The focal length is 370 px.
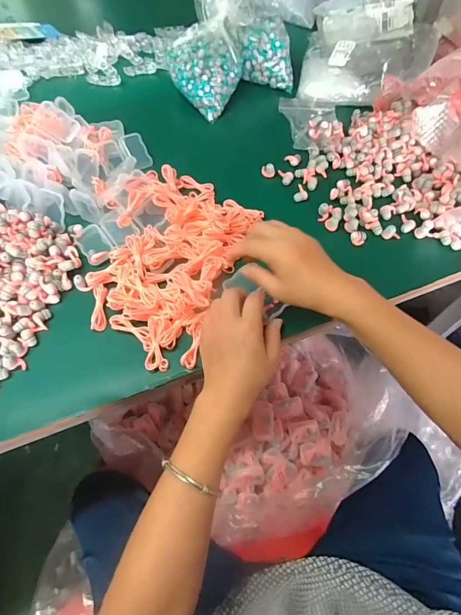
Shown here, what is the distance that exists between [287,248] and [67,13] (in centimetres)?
221.0

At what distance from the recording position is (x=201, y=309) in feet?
1.423

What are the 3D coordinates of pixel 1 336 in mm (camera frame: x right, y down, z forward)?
(-252, 32, 405)

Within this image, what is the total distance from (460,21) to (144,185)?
66.1 cm

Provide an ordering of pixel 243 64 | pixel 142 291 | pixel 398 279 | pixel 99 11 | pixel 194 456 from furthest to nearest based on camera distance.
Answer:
pixel 99 11 > pixel 243 64 > pixel 398 279 > pixel 142 291 > pixel 194 456

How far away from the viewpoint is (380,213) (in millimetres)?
525

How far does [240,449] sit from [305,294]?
15.85 inches

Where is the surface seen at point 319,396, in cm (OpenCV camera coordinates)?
(18.0, 17.9, 75.1)

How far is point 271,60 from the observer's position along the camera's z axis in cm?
64.2

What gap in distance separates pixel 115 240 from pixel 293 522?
21.54 inches

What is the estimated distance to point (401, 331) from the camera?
0.347 meters

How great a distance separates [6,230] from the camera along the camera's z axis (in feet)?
1.461

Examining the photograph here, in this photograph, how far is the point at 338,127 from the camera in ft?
1.940

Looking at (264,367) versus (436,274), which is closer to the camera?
(264,367)

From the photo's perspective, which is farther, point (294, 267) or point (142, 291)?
point (142, 291)

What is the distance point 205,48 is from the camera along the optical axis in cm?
61.5

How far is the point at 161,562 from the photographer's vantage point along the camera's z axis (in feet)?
0.929

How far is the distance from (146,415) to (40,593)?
1.512 feet

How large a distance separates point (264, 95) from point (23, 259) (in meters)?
0.531

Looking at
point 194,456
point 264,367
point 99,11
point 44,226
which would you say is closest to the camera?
point 194,456

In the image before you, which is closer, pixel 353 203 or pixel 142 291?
pixel 142 291

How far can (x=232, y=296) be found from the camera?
393 mm

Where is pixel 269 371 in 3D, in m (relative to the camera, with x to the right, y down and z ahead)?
(0.040, 0.065, 0.380)
